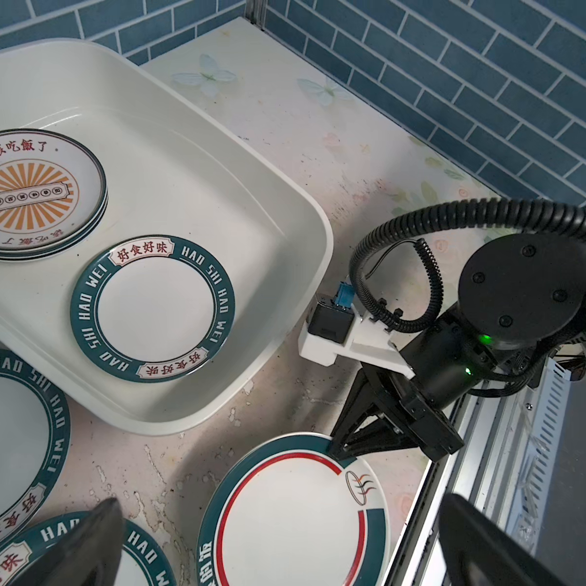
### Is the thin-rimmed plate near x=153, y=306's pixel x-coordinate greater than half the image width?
no

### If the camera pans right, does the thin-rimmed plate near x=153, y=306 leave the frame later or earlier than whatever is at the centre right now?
earlier

